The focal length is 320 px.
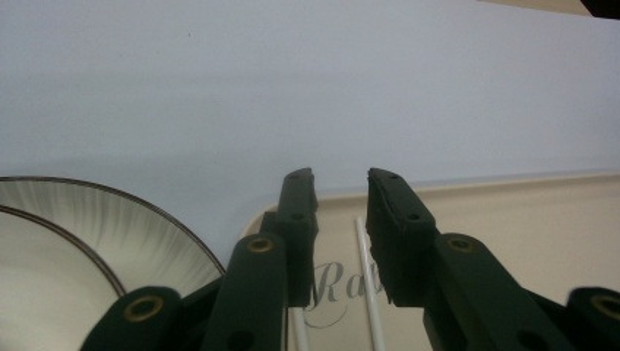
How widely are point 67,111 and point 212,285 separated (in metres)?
0.18

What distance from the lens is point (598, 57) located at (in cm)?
39.0

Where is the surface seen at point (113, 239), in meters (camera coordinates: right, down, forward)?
(-0.089, 0.029, 0.143)

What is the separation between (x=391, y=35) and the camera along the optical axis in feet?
0.98

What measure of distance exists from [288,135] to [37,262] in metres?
0.15

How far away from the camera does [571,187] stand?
0.864 ft

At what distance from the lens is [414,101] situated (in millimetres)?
265

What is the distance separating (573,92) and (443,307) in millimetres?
392

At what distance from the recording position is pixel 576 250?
234 millimetres

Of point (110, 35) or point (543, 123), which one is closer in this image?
point (110, 35)

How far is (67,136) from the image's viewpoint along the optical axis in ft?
0.58

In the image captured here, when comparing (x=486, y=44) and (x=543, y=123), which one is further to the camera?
(x=486, y=44)

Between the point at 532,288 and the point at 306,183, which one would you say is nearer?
the point at 306,183

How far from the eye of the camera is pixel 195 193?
18.1 cm

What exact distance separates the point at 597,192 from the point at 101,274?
364 millimetres

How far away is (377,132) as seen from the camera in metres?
0.24

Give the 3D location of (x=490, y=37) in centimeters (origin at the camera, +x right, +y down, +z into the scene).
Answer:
(19.8, -15.2, 34.7)
